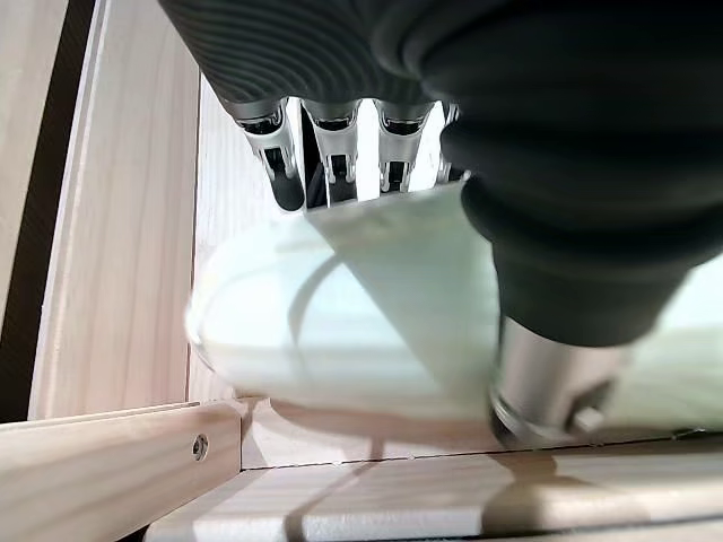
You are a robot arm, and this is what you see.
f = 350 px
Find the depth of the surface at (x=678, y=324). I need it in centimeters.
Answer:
~9.2 centimeters.
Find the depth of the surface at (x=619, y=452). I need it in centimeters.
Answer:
~9.6 centimeters.
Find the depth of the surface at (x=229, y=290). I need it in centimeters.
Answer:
~12.6 centimeters.
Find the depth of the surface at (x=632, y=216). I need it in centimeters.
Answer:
~4.9 centimeters.
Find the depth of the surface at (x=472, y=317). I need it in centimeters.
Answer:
~10.3 centimeters.
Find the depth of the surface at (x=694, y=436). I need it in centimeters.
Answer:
~10.3 centimeters.
